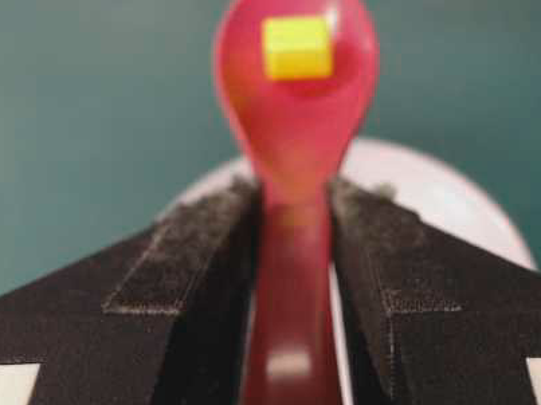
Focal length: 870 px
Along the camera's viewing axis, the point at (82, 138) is 47 centimetres out.
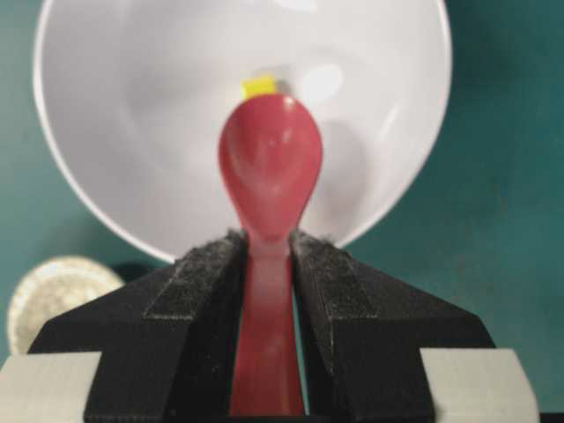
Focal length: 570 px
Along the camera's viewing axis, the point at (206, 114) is 27 centimetres out.
